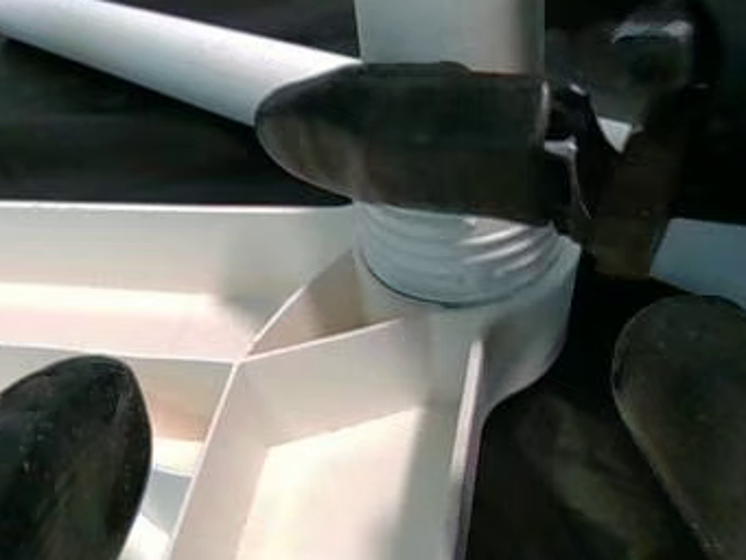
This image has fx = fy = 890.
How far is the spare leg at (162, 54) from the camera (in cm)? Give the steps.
Real span ≈ 2.7 cm
Opposite edges: (154, 90), (172, 16)
Span in pixels = √((172 - 154)² + (90 - 16)²) = 76 px
Depth = focal length × real span / span in pixels = 890 × 2.7 / 76 = 31.6 cm
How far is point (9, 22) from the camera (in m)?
0.376
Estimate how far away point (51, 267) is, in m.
0.246
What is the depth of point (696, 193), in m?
0.140
